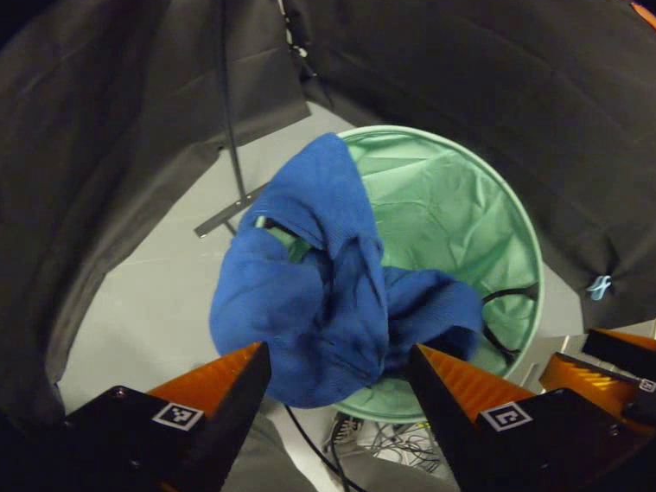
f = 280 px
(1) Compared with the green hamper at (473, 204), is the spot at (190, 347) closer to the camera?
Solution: nope
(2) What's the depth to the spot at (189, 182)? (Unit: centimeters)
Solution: 76.8 centimeters
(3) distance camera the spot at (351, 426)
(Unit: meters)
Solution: 0.484 meters
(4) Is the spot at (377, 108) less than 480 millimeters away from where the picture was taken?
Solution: nope
